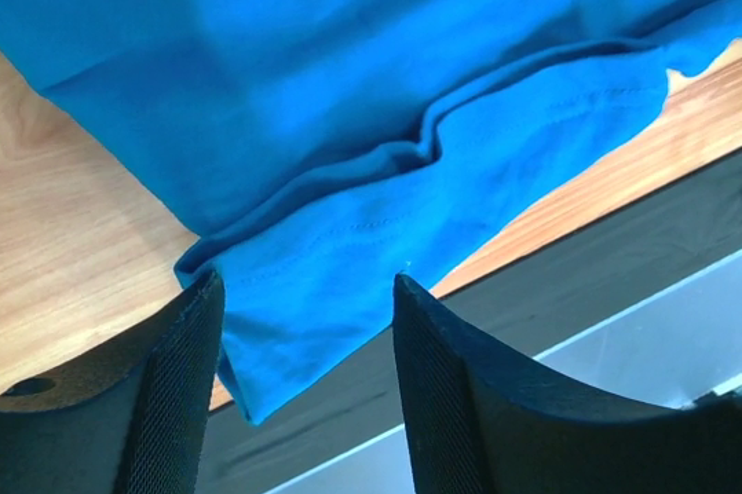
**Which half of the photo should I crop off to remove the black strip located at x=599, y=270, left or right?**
right

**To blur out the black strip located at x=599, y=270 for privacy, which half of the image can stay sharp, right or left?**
left

